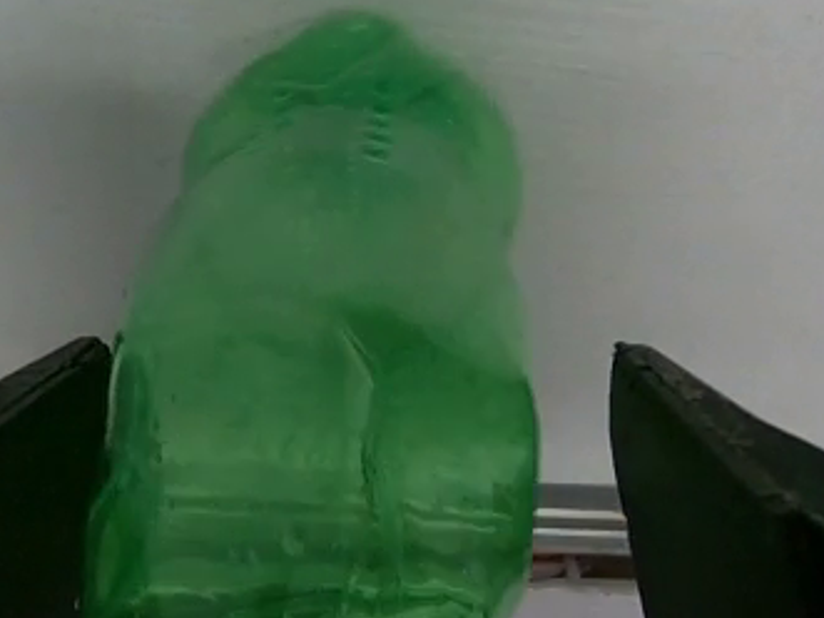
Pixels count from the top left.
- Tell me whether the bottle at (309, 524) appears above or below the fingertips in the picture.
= Below
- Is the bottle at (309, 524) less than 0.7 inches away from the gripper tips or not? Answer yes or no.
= No
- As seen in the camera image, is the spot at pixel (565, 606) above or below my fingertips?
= Below
